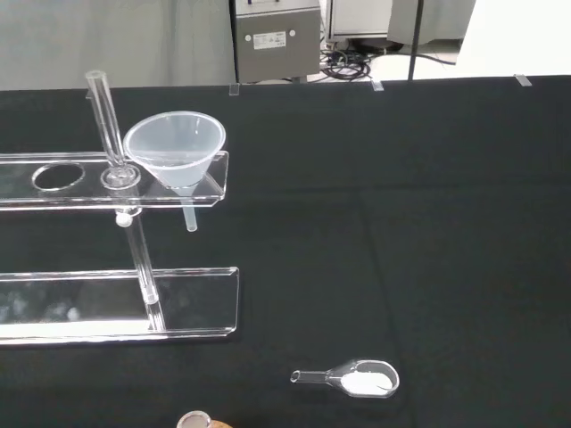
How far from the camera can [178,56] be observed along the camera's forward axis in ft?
5.687

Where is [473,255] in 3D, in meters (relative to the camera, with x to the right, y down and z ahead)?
(0.235, 0.051, 0.694)

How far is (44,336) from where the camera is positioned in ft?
1.955

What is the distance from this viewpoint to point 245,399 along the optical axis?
0.540 meters

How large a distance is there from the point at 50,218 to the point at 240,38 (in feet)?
3.939

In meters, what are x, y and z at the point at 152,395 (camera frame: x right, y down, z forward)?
(-0.134, 0.179, 0.543)

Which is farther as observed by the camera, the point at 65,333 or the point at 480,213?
the point at 480,213

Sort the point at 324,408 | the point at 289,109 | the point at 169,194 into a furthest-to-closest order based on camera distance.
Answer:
1. the point at 289,109
2. the point at 324,408
3. the point at 169,194

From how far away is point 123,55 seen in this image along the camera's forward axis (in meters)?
1.643

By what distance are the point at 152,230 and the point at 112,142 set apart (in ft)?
0.854

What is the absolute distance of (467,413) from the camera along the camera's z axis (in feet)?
1.742

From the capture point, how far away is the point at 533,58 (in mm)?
1653

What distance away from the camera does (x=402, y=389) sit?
550mm

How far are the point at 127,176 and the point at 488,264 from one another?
44.7 centimetres

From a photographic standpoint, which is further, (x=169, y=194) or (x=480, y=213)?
(x=480, y=213)

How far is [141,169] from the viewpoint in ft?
1.659

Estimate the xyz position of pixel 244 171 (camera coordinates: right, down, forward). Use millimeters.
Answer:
(-67, -66, 828)

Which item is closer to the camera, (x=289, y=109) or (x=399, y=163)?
(x=399, y=163)

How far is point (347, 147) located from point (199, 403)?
487mm

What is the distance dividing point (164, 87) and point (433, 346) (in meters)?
0.697

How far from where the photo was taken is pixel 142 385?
551mm

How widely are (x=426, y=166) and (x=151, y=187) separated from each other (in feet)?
1.592

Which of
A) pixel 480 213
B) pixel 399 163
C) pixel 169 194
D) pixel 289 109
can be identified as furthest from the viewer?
pixel 289 109
